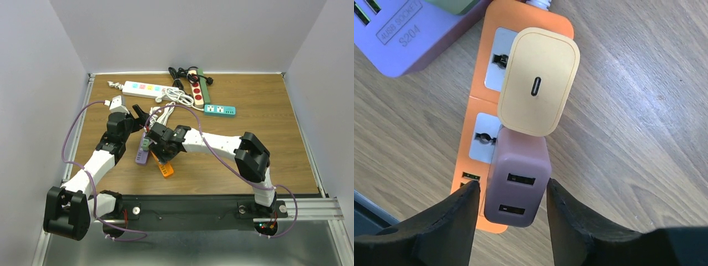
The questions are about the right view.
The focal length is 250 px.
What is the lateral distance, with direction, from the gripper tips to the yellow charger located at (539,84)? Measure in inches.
Right by 0.5 in
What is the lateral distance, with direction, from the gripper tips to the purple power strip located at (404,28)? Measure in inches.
Left by 2.4 in
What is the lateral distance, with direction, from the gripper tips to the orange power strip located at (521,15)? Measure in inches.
Right by 0.2 in
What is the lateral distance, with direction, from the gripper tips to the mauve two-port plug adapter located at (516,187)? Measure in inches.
Right by 0.1 in
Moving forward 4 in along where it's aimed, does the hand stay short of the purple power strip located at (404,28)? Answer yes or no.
No
